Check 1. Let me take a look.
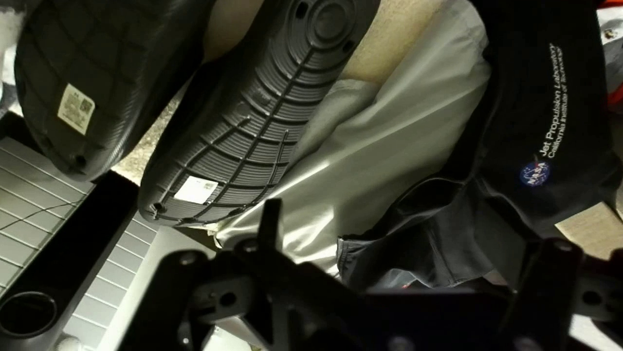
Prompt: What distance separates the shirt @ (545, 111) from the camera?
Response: 35 centimetres

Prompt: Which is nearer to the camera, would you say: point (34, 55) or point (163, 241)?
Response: Point (34, 55)

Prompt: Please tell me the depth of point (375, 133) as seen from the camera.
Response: 35 centimetres

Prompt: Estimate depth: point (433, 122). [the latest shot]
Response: 35 centimetres

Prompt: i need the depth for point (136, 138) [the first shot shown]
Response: 28 centimetres

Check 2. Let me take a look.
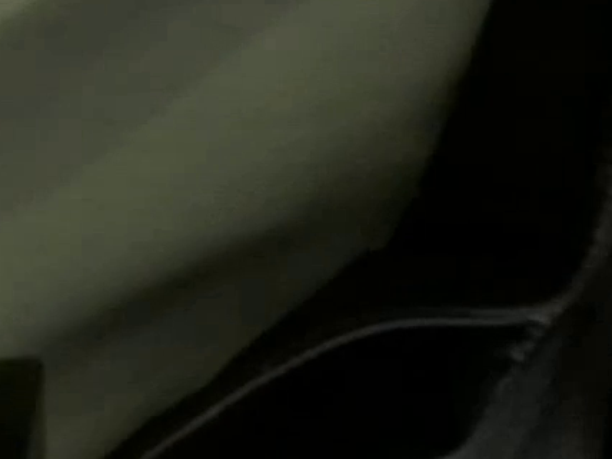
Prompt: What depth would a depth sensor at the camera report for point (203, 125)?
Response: 16 centimetres

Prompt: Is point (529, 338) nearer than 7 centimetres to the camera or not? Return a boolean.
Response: False

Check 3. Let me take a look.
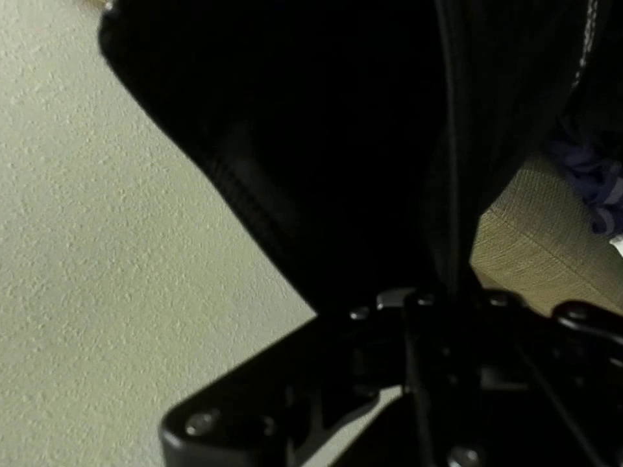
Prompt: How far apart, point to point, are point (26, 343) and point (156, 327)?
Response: 11 centimetres

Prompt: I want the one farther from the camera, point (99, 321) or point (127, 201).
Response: Point (127, 201)

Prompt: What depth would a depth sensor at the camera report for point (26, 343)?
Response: 44 centimetres

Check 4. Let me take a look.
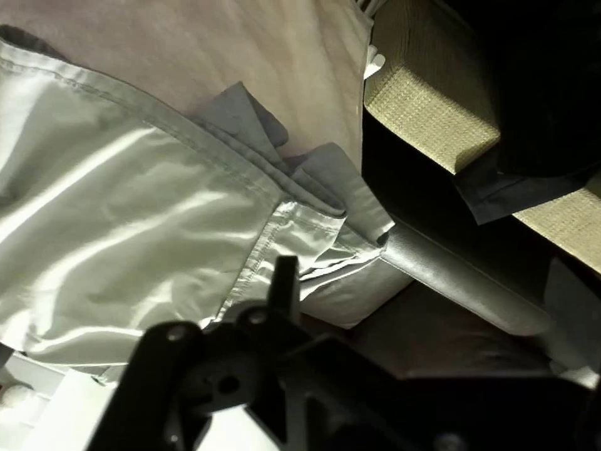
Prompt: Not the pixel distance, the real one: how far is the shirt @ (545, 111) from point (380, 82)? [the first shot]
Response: 17 centimetres

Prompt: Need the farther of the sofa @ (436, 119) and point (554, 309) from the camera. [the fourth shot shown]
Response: The sofa @ (436, 119)

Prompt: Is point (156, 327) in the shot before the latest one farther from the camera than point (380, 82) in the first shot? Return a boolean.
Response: True

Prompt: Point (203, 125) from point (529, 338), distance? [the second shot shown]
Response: 6 centimetres

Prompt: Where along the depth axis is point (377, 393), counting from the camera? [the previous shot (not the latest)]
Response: 13 centimetres

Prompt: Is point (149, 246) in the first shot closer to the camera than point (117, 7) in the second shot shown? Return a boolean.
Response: False

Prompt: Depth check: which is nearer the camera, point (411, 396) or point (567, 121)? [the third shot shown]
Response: Point (411, 396)

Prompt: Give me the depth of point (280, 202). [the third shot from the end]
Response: 17 centimetres

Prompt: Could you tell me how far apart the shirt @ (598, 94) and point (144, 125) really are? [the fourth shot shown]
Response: 64 centimetres

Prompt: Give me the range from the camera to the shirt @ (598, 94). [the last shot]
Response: 64 centimetres

